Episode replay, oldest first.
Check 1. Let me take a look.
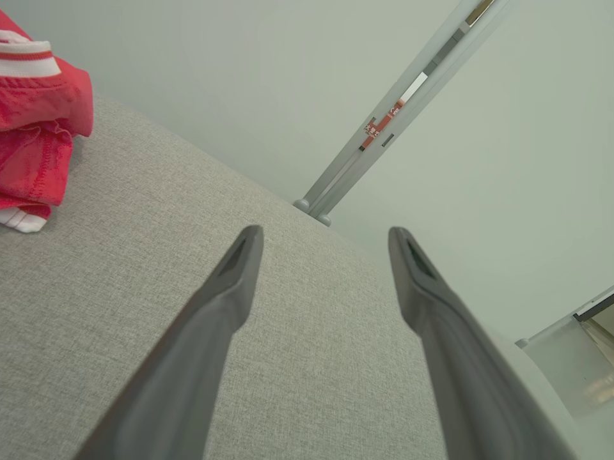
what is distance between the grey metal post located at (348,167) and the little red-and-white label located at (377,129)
0.111 m
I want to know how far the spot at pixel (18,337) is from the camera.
0.166 m
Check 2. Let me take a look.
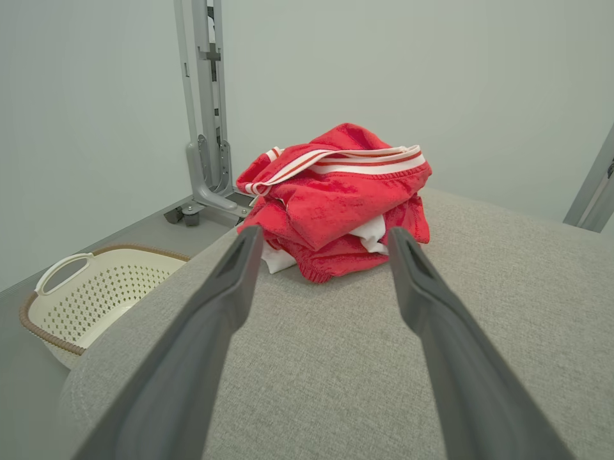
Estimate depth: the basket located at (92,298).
0.673 m
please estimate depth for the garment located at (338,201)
0.252 m
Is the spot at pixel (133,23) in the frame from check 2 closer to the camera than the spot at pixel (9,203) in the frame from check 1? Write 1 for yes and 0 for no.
0
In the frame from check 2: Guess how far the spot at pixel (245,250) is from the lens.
0.094 m
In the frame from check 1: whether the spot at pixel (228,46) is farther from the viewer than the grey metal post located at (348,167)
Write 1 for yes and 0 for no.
0
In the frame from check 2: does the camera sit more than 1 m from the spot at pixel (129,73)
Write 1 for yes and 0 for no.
0
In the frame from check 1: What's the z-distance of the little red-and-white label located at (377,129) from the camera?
0.695 m
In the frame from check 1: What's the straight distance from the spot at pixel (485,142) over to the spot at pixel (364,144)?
0.277 m
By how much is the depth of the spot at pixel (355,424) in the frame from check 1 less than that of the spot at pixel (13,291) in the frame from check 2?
0.407 m
